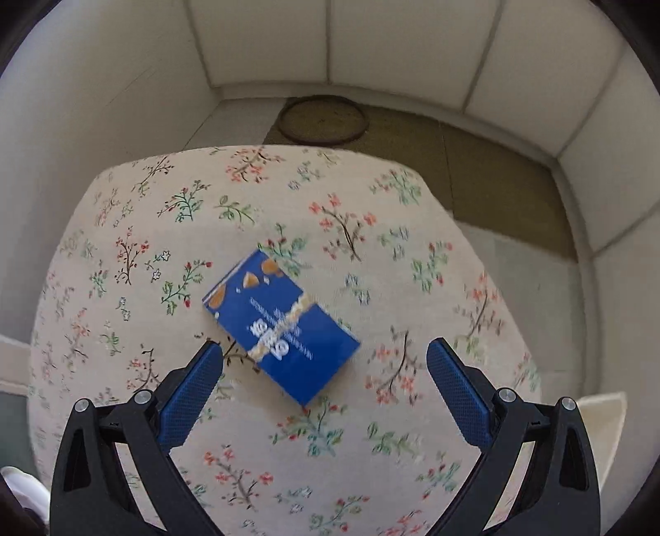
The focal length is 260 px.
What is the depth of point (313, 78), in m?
0.59
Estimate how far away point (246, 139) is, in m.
0.63
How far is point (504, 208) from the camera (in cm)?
53.7
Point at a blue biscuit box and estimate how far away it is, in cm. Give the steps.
Location: (296, 343)
Edges: (250, 355), (308, 296)
Apparent size = √((308 − 250)² + (355 − 296)²) = 83 px
True size ≈ 5.3 cm
Distance = focal length × true size / apparent size = 260 × 5.3 / 83 = 16.6 cm
